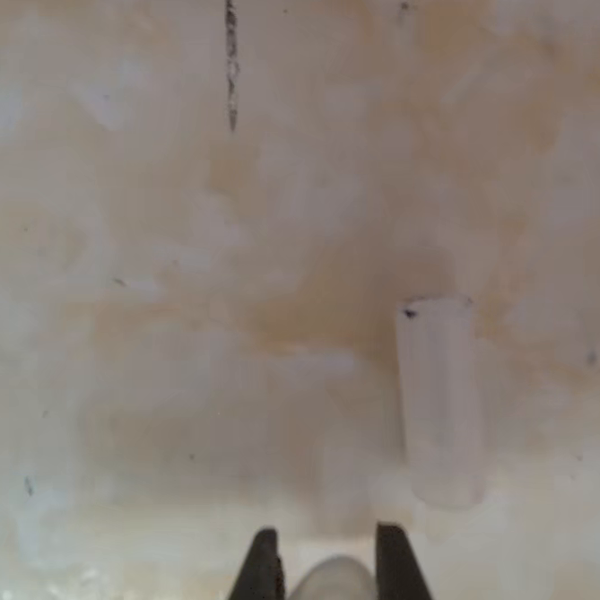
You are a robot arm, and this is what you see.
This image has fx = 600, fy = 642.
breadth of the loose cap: 17 mm
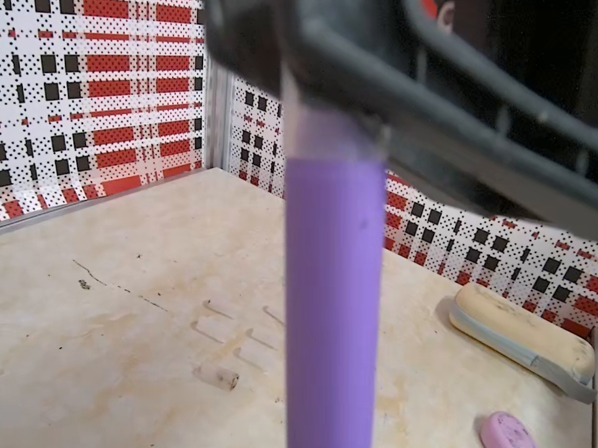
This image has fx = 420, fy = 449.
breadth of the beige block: 64 mm
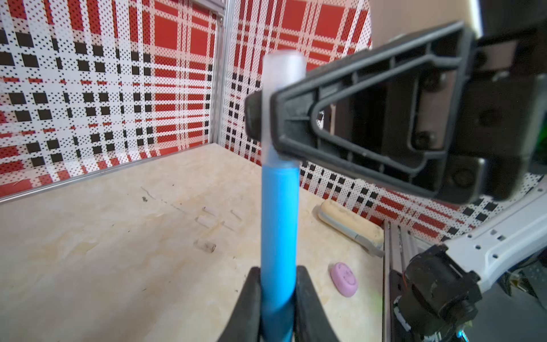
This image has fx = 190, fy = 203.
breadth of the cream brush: 65 mm
